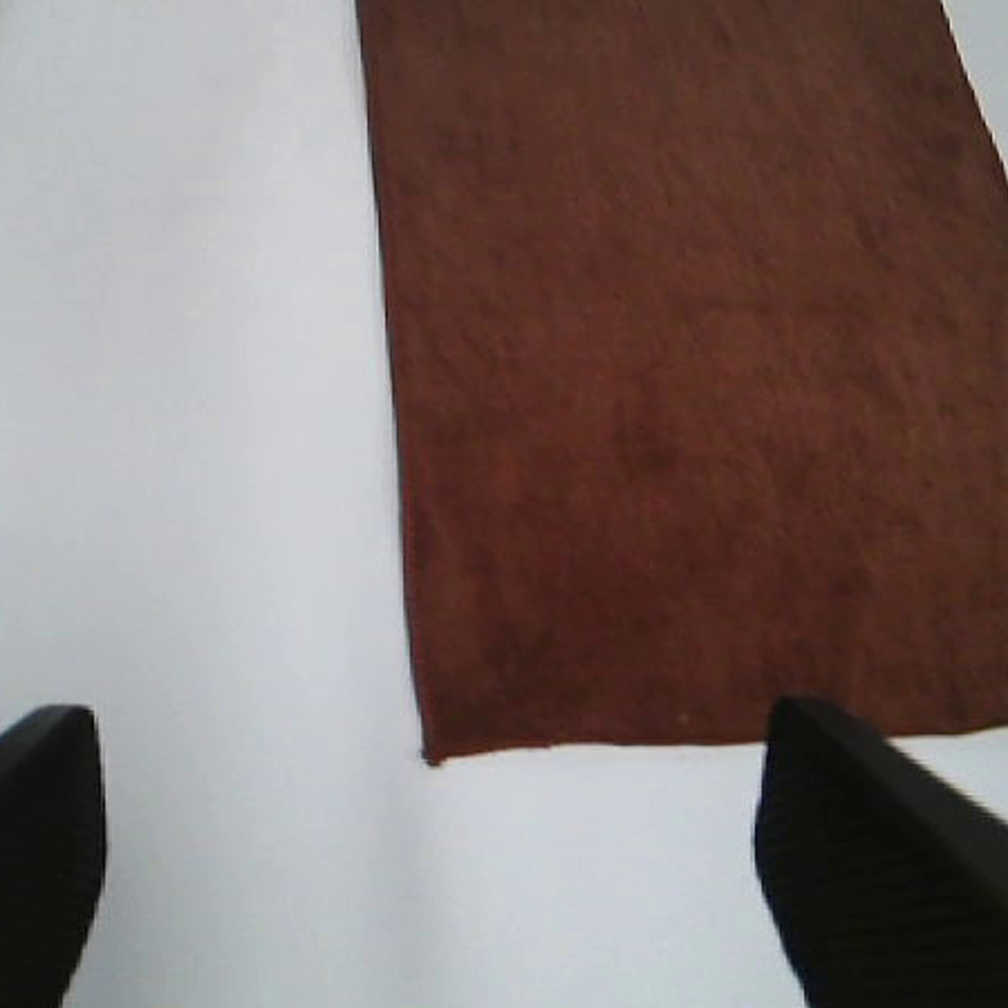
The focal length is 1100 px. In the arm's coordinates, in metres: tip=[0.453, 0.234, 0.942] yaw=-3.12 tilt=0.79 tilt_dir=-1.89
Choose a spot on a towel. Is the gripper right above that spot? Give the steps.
Towel: pixel (726, 379)
Spot straight below the gripper: (165, 859)
Error right in the picture ≈ 0.204 m
Error up in the picture ≈ 0.189 m
Picture right, in the arm's axes = (cos(yaw), sin(yaw)) = (cos(-3.12), sin(-3.12)) = (-1.000, -0.022)
Picture up, in the arm's axes = (-sin(yaw), cos(yaw)) = (0.022, -1.000)
Move = error right × picture right + error up × picture up = 0.204 × (-1.000, -0.022) + 0.189 × (0.022, -1.000) = (-0.200, -0.193) m
Target = tip + move = (0.453, 0.234) + (-0.200, -0.193) = (0.253, 0.041) m
Distance to move = √((-0.200)² + (-0.193)²) = 0.278 m
Lined up (within 0.02 m)? 0.278 ≥ 0.02, so no
